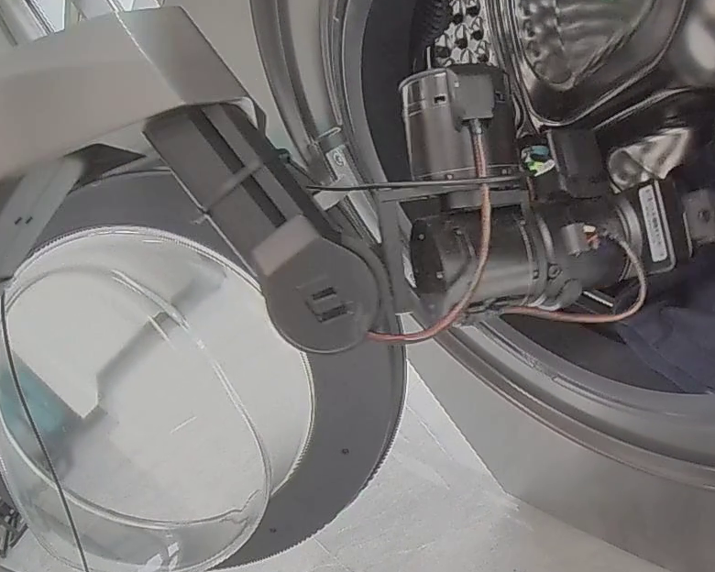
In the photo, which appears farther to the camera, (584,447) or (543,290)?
(584,447)

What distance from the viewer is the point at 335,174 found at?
14.80 inches

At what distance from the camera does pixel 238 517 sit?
0.338m

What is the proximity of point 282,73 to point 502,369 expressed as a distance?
0.957 feet

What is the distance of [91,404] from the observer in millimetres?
358

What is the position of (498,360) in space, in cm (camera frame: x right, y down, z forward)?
(11.9, 6.2, 39.3)

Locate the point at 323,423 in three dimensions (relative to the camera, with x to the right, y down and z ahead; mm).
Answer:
(-32, 117, 408)

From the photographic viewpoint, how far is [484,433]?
0.515 metres

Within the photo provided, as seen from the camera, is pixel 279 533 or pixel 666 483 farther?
pixel 279 533

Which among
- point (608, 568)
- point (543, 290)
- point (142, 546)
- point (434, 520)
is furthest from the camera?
point (434, 520)

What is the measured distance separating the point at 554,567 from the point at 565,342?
353mm

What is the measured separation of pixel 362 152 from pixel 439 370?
24.6 cm

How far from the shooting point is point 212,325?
35.6 centimetres

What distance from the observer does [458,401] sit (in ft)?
1.654

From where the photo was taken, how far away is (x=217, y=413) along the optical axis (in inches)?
13.37

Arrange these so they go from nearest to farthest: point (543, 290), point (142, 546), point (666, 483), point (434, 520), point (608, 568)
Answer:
point (543, 290), point (666, 483), point (142, 546), point (608, 568), point (434, 520)

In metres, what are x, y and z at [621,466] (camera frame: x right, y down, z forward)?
(0.217, 0.146, 0.334)

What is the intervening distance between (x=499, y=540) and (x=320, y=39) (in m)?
0.610

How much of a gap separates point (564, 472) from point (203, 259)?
0.390m

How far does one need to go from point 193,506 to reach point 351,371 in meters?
0.167

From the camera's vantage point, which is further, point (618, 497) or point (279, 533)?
point (279, 533)

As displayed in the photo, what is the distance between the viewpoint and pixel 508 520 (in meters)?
0.591

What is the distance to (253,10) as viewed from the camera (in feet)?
1.000
